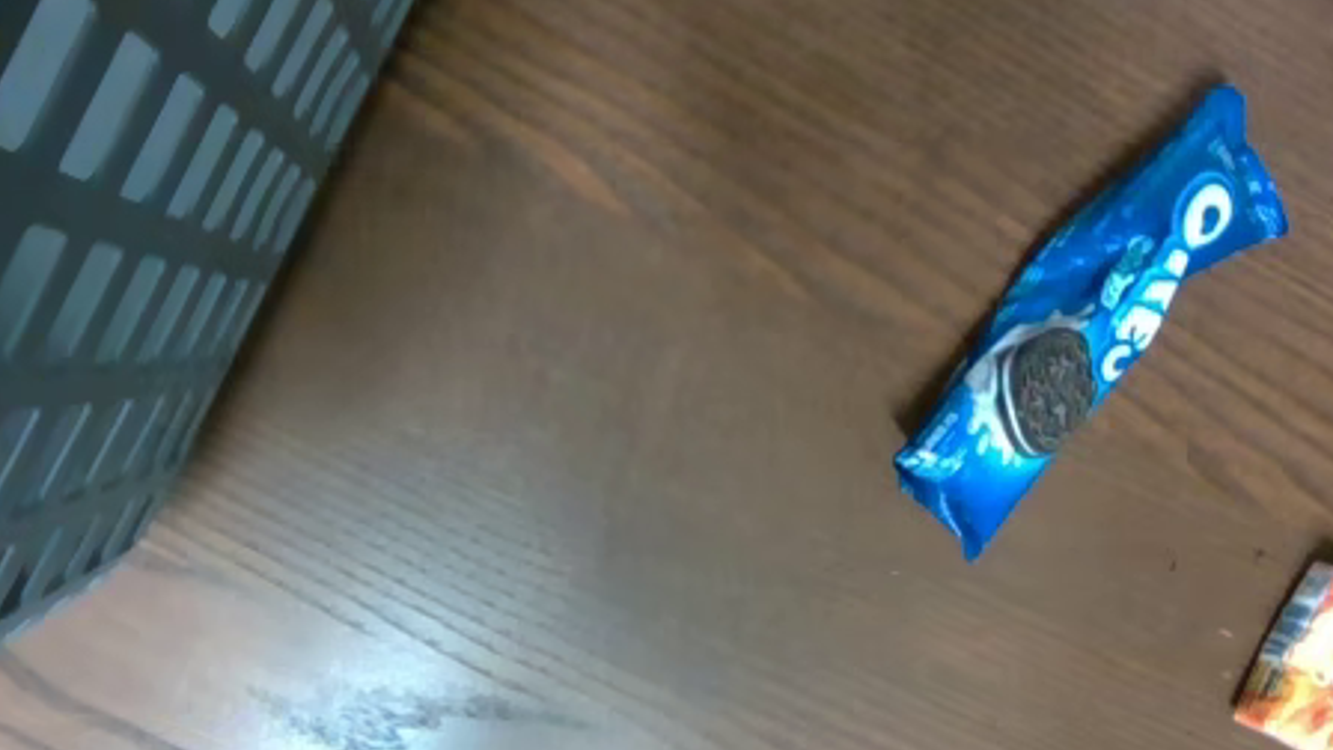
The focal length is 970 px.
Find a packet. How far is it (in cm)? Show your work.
Position in the image: (1191, 209)
Opposite edges: (918, 497), (1250, 148)
Span in the image = sqrt((1250 - 918)^2 + (497 - 148)^2) = 482 px
Actual span ≈ 17.8 cm
Distance from the camera = focal length * actual span / span in the image = 970 * 17.8 / 482 = 35.8 cm
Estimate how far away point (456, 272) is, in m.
0.35
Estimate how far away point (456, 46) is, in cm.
34.4
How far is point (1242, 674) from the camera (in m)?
0.40
